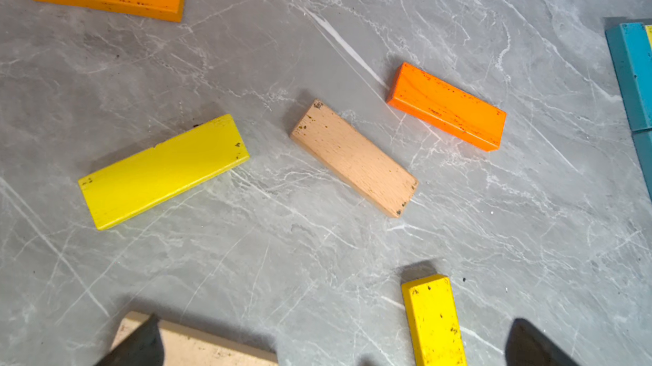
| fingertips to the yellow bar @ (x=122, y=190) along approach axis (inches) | 4.1 |
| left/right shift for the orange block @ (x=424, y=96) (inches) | 2.4 right |
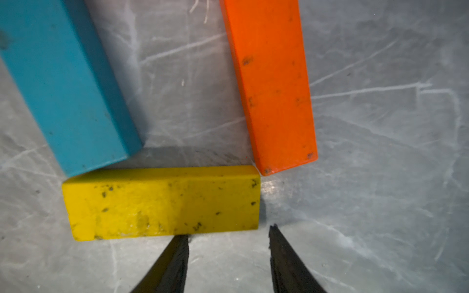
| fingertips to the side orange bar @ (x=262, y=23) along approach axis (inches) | 0.7 |
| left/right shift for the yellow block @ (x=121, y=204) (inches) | 2.0 left |
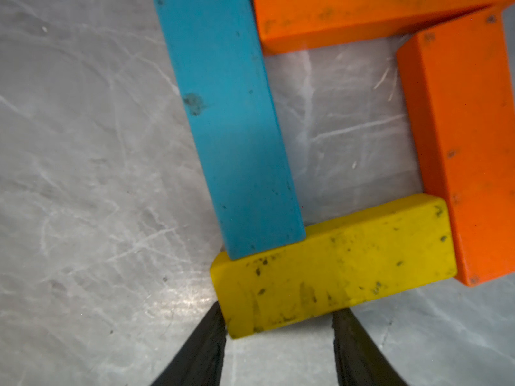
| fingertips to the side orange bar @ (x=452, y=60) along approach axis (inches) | 0.9 |
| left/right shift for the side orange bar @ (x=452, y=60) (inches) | 2.3 right |
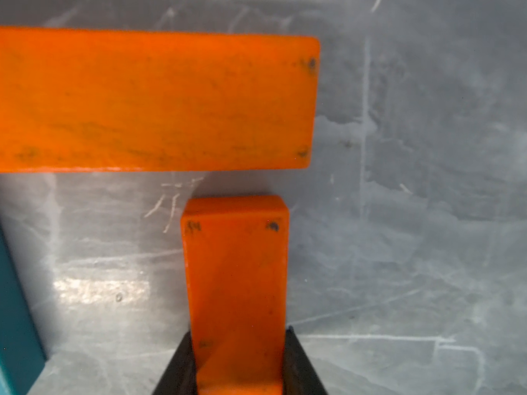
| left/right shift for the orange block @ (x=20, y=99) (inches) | 2.0 left |
